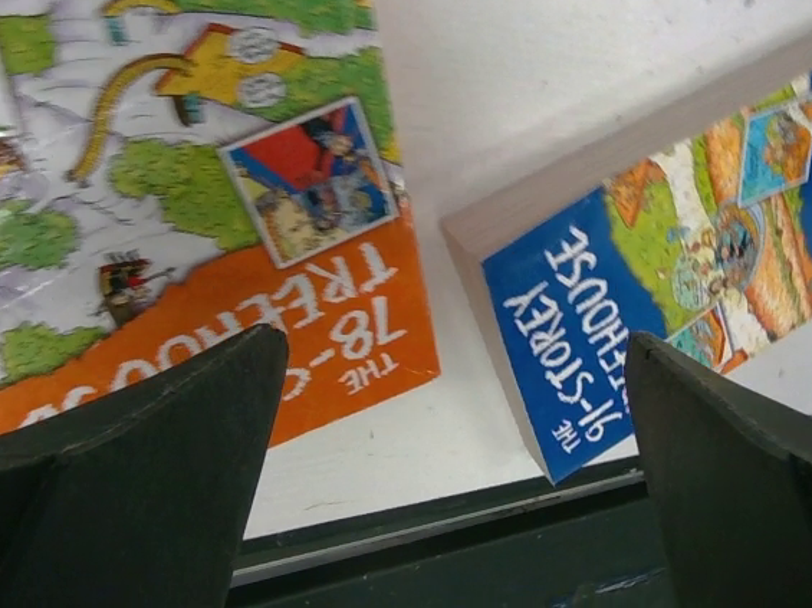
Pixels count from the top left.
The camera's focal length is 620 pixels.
How big is the gap between the gripper tips and the cartoon treehouse cover at (x=135, y=190)?
[A] 20 mm [B] 183 mm [C] 42 mm [D] 87 mm
D
How big is the gap between the gripper tips and the blue book at (x=694, y=233)?
[A] 135 mm [B] 75 mm
A
